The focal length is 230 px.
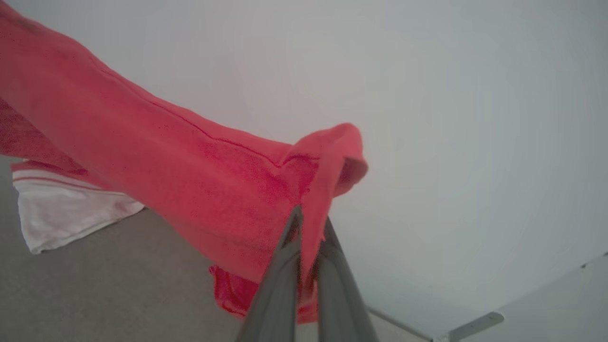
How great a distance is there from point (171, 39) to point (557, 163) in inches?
21.33

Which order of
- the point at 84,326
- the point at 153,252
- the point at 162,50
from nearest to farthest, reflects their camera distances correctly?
1. the point at 84,326
2. the point at 153,252
3. the point at 162,50

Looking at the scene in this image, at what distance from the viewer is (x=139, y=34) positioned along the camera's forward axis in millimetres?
359

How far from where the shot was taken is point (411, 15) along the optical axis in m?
0.28

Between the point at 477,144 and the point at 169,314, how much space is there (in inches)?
15.03

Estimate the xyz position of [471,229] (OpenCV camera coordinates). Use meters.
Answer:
(0.238, 0.086, 0.326)

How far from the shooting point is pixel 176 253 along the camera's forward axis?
0.28 m

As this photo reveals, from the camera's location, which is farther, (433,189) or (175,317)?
(433,189)

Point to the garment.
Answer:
(156, 156)

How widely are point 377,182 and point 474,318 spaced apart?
14.34 inches

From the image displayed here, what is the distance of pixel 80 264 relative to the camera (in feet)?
0.80

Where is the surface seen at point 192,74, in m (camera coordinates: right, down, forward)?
(-0.161, -0.138, 0.338)

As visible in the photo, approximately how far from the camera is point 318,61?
302 millimetres

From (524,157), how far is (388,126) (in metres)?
0.16

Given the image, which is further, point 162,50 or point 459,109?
point 162,50

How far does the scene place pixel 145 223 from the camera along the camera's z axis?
0.30m

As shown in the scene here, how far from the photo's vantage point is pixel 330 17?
0.989ft

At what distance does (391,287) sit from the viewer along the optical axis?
1.413 ft
